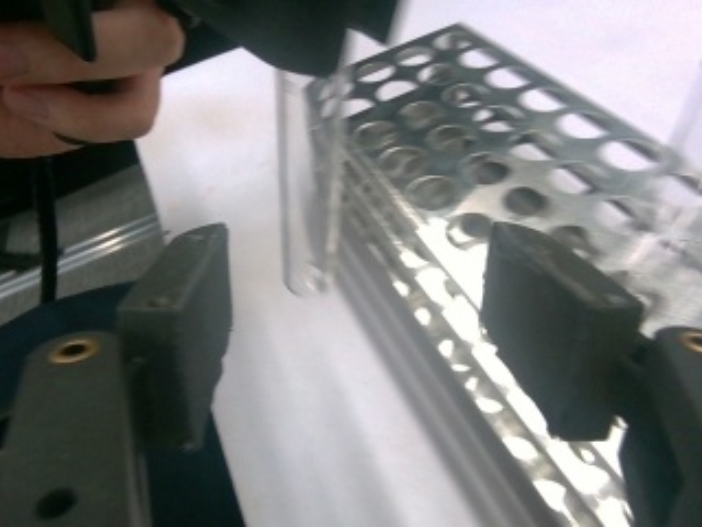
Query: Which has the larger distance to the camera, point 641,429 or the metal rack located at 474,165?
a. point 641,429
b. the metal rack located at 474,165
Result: b. the metal rack located at 474,165
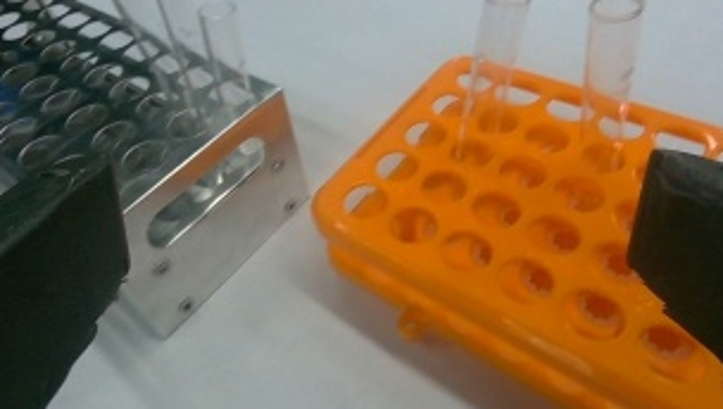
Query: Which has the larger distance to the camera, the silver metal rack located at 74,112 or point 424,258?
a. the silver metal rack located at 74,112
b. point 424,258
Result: a. the silver metal rack located at 74,112
